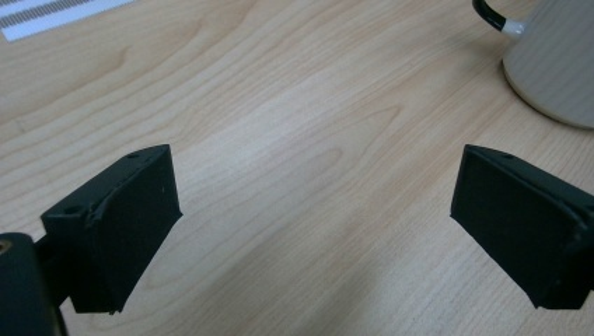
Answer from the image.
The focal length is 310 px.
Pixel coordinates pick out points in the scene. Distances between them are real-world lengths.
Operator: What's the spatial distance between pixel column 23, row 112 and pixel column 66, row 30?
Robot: 0.068 m
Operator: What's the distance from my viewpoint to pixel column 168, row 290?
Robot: 0.122 m
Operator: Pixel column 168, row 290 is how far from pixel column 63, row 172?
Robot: 0.078 m
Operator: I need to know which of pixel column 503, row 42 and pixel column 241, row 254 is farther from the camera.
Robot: pixel column 503, row 42
